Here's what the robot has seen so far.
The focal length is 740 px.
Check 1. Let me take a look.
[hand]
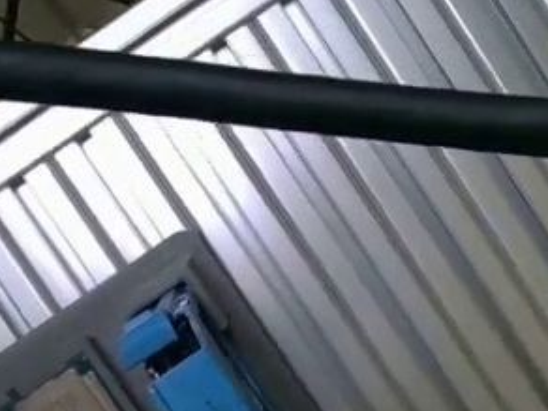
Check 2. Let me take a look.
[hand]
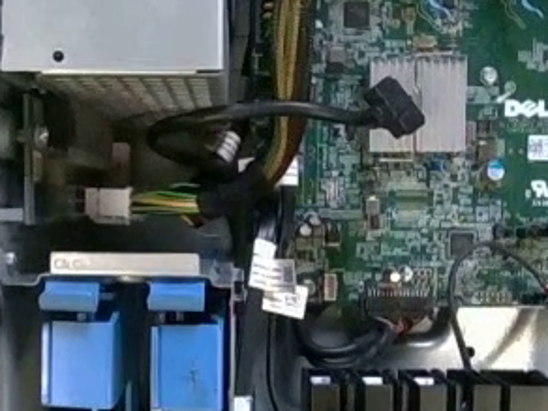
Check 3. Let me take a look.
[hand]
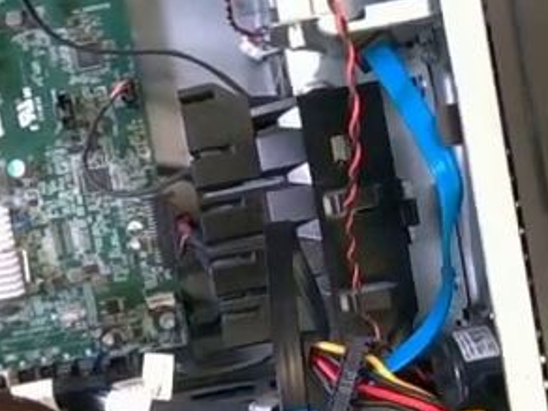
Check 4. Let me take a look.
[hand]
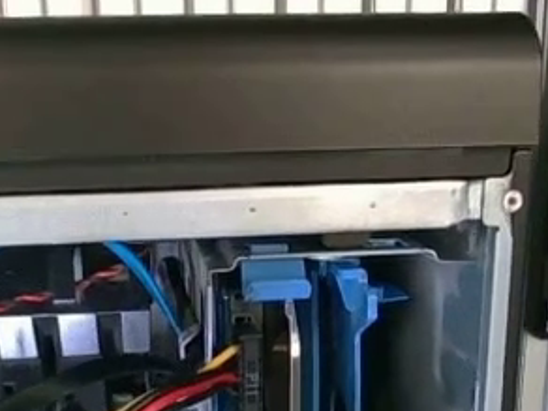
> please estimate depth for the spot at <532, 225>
357 mm
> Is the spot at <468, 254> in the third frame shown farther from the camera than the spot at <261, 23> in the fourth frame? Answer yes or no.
yes
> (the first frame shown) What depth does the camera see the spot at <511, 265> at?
377 mm
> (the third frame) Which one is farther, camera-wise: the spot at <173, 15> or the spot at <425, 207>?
the spot at <173, 15>
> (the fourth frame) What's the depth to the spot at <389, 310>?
247 mm
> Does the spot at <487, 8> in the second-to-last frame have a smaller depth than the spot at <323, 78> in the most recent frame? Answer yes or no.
no
